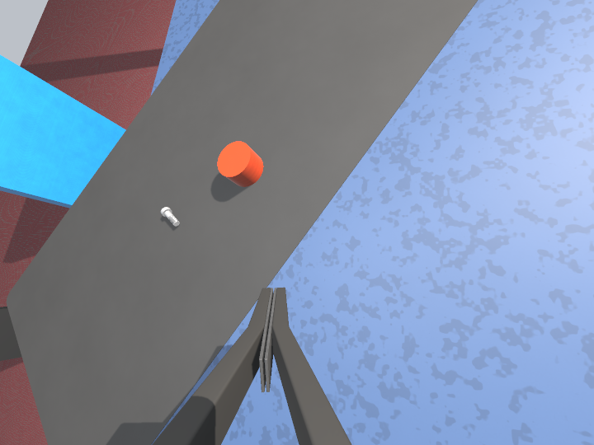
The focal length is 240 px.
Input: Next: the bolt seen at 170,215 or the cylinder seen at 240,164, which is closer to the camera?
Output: The cylinder.
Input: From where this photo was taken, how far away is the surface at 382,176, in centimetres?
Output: Around 17.8 centimetres.
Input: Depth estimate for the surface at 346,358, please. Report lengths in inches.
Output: Around 6.2 inches.
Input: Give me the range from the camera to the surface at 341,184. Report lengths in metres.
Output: Around 0.188 metres.
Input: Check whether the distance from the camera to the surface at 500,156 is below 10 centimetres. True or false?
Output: False.
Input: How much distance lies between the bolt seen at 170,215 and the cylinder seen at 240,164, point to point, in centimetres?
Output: Around 9.4 centimetres.
